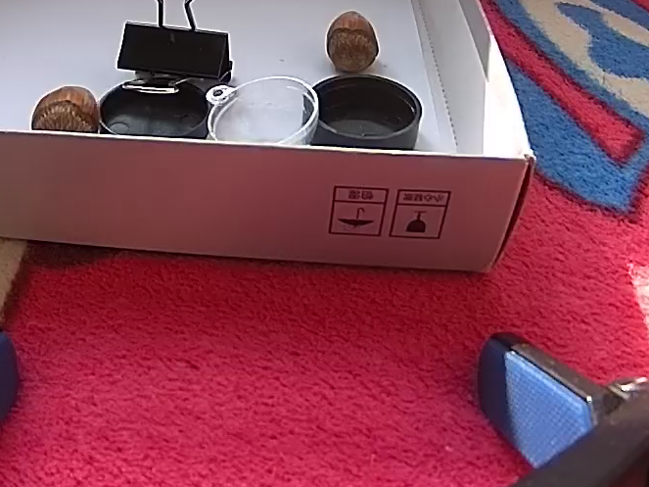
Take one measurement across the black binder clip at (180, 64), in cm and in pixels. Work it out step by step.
Real size: about 3.5 cm
Edges: (121, 46), (229, 79)
Size in pixels = sqrt((229 - 121)^2 + (79 - 46)^2) = 113 px
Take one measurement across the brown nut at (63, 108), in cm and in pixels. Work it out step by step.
Real size: about 1.8 cm
Edges: (35, 107), (98, 110)
Size in pixels = sqrt((98 - 35)^2 + (110 - 107)^2) = 63 px
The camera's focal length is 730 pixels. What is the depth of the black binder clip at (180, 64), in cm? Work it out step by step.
Distance = focal length * real size / size in pixels = 730 * 3.5 / 113 = 22.6 cm
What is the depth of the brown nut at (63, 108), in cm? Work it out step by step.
Distance = focal length * real size / size in pixels = 730 * 1.8 / 63 = 20.9 cm
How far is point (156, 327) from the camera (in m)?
0.159
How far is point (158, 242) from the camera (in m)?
0.172
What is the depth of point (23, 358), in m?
0.151
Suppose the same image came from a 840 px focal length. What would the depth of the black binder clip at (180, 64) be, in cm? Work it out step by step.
Distance = focal length * real size / size in pixels = 840 * 3.5 / 113 = 26.0 cm
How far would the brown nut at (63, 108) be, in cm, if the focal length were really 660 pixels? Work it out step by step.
Distance = focal length * real size / size in pixels = 660 * 1.8 / 63 = 18.9 cm
